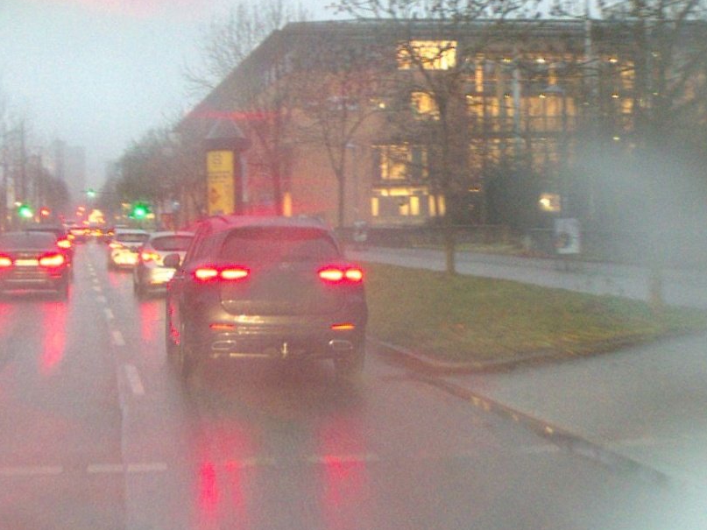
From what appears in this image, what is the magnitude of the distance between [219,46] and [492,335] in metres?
41.0

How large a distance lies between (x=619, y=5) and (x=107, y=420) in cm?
1173

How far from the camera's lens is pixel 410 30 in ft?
103

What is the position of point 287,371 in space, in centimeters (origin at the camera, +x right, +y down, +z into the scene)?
(-62, 95, 1343)

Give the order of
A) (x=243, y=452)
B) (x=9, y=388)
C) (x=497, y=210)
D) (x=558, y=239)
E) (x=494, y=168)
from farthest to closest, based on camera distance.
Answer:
(x=497, y=210) > (x=494, y=168) > (x=558, y=239) > (x=9, y=388) > (x=243, y=452)

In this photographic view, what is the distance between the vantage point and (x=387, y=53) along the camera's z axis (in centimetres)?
3203

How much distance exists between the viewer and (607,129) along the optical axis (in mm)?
47913

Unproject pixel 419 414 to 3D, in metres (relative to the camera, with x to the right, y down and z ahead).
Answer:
(0.62, 1.35, 13.42)

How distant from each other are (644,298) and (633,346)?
3082 millimetres

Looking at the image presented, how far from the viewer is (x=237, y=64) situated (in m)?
55.1

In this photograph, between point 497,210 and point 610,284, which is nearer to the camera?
point 610,284

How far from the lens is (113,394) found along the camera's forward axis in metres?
13.5

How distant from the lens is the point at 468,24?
106 feet

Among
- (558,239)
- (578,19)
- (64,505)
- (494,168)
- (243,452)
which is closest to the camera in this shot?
(64,505)

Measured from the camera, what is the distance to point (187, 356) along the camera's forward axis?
13419 millimetres

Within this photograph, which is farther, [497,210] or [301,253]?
[497,210]

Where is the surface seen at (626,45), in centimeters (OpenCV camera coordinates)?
(430, -329, 2207)

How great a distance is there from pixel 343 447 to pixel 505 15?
19200 millimetres

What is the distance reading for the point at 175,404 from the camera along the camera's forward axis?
519 inches

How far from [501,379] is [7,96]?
30732 mm

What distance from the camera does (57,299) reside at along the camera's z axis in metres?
31.8

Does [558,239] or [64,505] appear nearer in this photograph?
[64,505]

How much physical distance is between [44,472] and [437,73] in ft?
77.6
